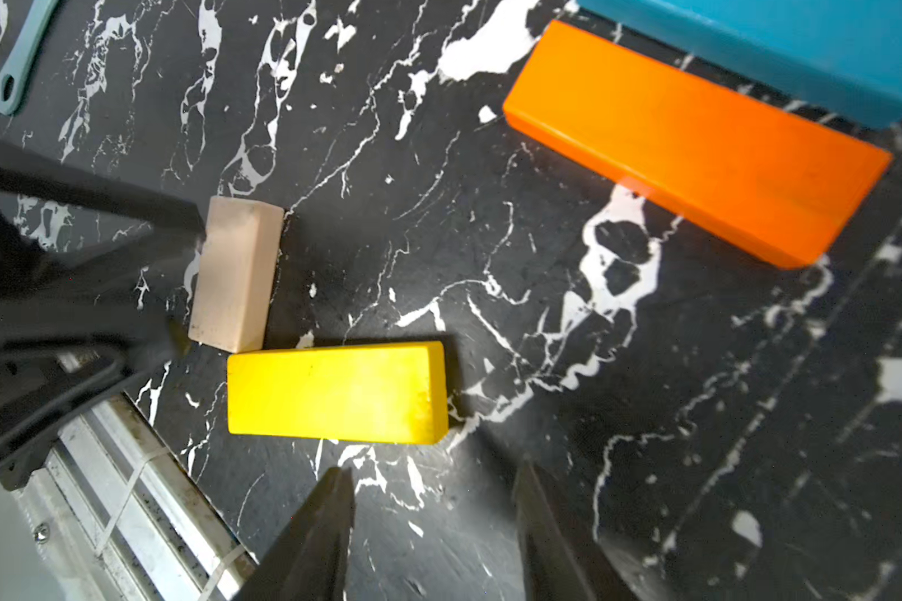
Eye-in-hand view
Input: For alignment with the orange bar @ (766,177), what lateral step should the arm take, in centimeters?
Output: Right 8.3 cm.
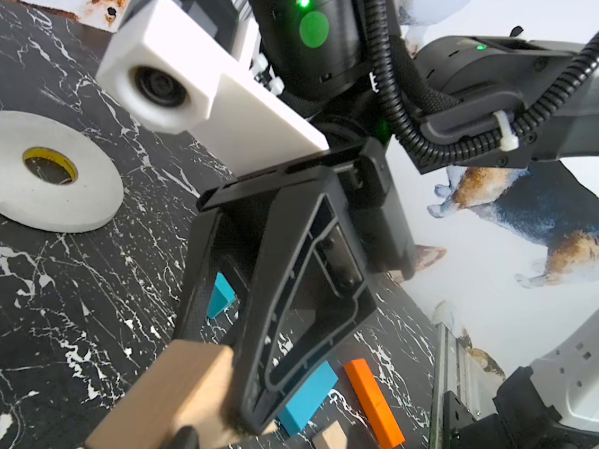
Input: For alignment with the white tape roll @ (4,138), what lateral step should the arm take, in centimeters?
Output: Left 21.4 cm.
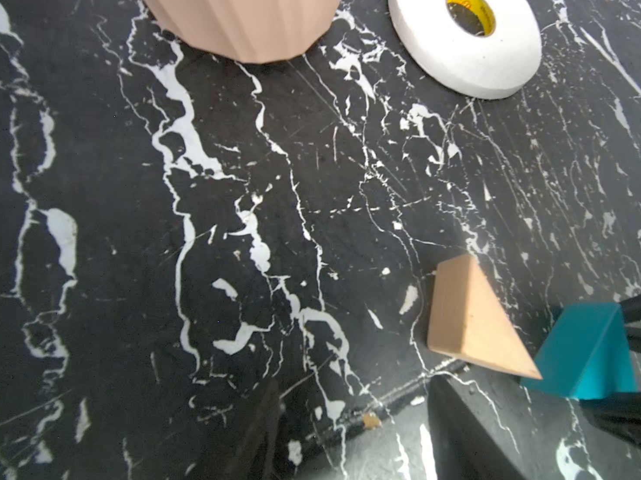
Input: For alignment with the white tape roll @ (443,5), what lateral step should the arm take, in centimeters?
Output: Right 6.0 cm.
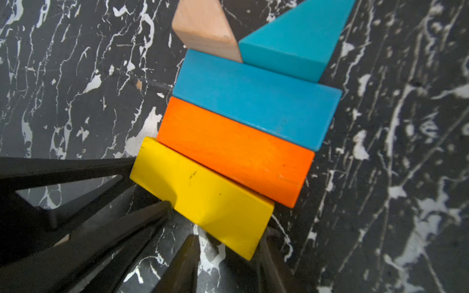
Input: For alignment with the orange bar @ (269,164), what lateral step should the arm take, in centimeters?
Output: Right 1.9 cm.
